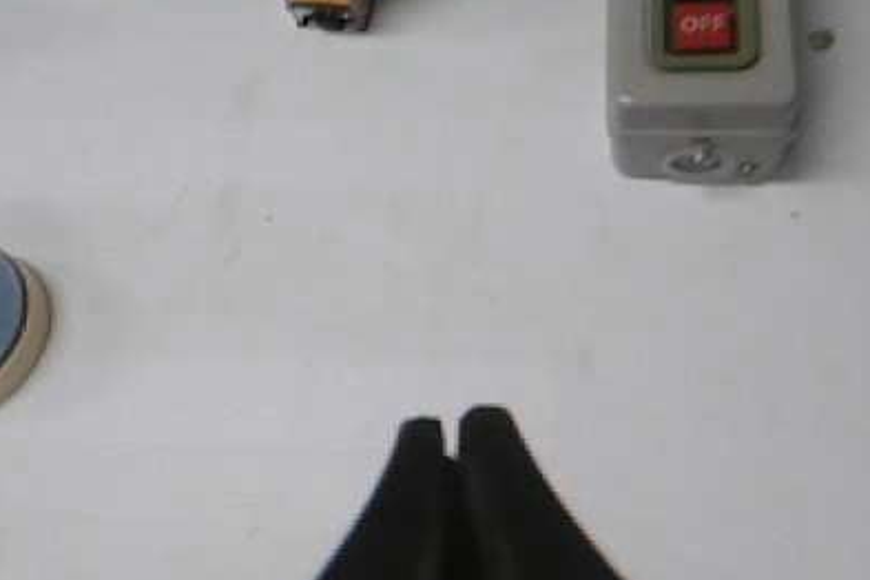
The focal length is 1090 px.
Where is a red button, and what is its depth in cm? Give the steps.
Position in the image: (702, 27)
Edge pixels: (671, 26), (731, 26)
Apparent size = 731 − 671 = 60 px
Real size ≈ 1.8 cm
Distance from the camera = focal length × real size ÷ apparent size = 1090 × 1.8 ÷ 60 = 32.7 cm
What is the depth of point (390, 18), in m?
0.426
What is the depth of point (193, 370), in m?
0.366
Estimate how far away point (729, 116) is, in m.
0.337
